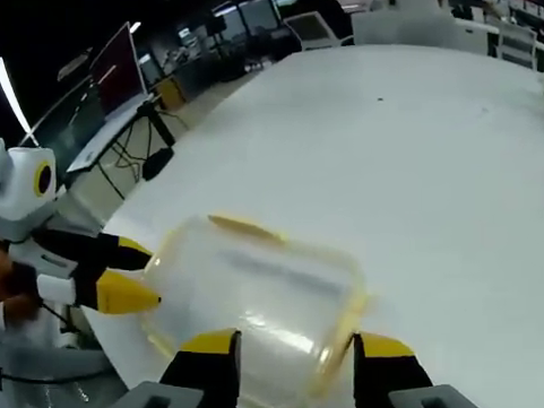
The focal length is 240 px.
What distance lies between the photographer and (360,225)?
226 mm

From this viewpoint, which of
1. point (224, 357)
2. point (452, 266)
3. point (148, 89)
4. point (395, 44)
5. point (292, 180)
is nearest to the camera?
point (224, 357)

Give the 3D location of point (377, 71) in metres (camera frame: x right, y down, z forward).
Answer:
(0.258, -0.348, 0.504)

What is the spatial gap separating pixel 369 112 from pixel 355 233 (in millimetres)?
253

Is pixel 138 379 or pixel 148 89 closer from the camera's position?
pixel 138 379

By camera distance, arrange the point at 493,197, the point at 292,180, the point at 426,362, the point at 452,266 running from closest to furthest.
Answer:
the point at 426,362 → the point at 452,266 → the point at 493,197 → the point at 292,180

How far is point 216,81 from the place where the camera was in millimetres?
4421

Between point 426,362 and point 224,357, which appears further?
point 426,362

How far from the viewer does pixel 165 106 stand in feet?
14.19

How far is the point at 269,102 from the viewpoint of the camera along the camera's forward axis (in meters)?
0.55

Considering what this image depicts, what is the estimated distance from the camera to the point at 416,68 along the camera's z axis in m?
0.47

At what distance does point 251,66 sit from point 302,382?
4861mm

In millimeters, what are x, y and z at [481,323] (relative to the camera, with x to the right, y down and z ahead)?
(164, 90, 115)

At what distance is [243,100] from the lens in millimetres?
638

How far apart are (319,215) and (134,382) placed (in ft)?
0.98

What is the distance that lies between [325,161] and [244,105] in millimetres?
379

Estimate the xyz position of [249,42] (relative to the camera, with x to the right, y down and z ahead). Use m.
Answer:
(-0.482, -3.044, 3.733)

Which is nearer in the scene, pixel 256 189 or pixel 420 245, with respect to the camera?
pixel 420 245

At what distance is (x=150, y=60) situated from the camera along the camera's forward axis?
13.172 feet

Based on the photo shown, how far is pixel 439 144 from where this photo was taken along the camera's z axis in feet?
0.86

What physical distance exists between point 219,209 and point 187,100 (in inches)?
188.54

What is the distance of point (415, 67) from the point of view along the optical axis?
47.5 cm

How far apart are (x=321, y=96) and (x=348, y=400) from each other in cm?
51.7
